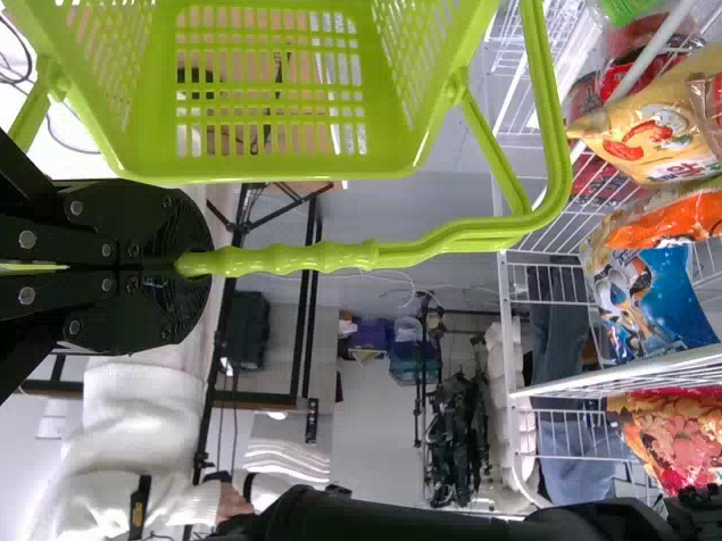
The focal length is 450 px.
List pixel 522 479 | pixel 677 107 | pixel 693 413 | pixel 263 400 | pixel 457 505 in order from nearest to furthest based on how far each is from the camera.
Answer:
pixel 677 107, pixel 693 413, pixel 522 479, pixel 263 400, pixel 457 505

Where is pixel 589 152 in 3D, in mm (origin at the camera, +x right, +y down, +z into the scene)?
(288, -148, 557)

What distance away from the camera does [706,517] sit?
26.0 cm

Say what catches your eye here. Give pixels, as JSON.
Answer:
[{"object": "lime-green basket", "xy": [390, 157]}]

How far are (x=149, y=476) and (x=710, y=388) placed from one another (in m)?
1.131

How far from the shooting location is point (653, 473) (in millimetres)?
624

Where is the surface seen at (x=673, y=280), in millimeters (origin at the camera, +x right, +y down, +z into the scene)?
(434, 13, 615)

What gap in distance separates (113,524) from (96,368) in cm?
36.1

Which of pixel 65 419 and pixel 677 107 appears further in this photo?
pixel 65 419

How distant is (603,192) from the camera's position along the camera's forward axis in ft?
2.520

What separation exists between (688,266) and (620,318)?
150mm

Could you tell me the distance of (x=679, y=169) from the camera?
18.60 inches

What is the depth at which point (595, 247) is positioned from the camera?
0.747 meters

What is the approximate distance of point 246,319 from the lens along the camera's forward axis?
403.1cm

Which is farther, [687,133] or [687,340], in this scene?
[687,340]

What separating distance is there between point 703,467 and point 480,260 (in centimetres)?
257.5

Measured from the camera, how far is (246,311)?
4.034m

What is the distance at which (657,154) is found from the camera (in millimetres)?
447
